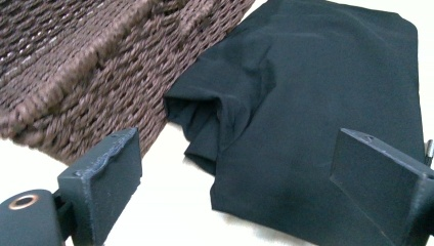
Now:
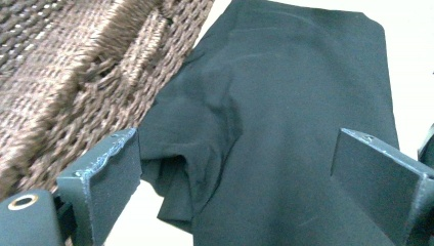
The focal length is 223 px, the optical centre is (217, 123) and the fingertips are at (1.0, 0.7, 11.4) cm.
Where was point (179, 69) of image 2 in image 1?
[221, 40]
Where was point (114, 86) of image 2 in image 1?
[172, 28]
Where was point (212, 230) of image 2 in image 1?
[235, 163]
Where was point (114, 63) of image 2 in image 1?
[177, 6]
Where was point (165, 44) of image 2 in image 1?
[214, 14]
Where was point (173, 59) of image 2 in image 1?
[217, 31]
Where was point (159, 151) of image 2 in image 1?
[197, 94]
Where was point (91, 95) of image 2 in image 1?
[155, 26]
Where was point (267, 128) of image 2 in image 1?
[297, 89]
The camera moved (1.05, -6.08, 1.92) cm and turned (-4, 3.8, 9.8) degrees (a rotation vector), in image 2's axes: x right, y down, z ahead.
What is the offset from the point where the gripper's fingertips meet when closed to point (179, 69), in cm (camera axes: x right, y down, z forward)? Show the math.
In image 1: (221, 40)
Lens distortion: small
Without the rotation = (221, 40) rotated by (4, -3.8, -9.8) degrees = (190, 23)
Parallax in y = 23 − 69 = -46 px
Pixels from centre = 23 − 123 = -100 px
Depth = (focal length × move down − pixels from centre × move ahead) / parallax = (223 × (-6.08) − (-100) × 1.92) / (-46) = (-1355.84 − (-192)) / (-46) = -1163.84 / (-46) = 25.3 cm
Right of the camera = (x − centre x) × depth / focal length = (179 − 217) × 25.3 / 223 = -4.3 cm
Down from the camera = (y − centre y) × depth / focal length = (69 − 123) × 25.3 / 223 = -6.1 cm
From the fingertips = (right, down, depth) − fingertips = (-4.3, -6.1, 25.3) − (1.0, 0.7, 11.4) = (-5.3, -6.8, 13.9) cm
Is that point where the fingertips would close? no
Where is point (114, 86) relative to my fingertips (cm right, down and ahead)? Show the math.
In image 1: (172, 28)
Lens distortion: small
Without the rotation = (172, 28) rotated by (4, -3.8, -9.8) degrees = (137, 18)
Parallax in y = 18 − 86 = -68 px
Pixels from centre = 18 − 123 = -105 px
Depth = (focal length × move down − pixels from centre × move ahead) / parallax = (223 × (-6.08) − (-105) × 1.92) / (-68) = (-1355.84 − (-201.6)) / (-68) = -1154.24 / (-68) = 17.0 cm
Right of the camera = (x − centre x) × depth / focal length = (114 − 217) × 17.0 / 223 = -7.9 cm
Down from the camera = (y − centre y) × depth / focal length = (86 − 123) × 17.0 / 223 = -2.8 cm
From the fingertips = (right, down, depth) − fingertips = (-7.9, -2.8, 17.0) − (1.0, 0.7, 11.4) = (-8.9, -3.5, 5.6) cm
Is that point where the fingertips would close? no
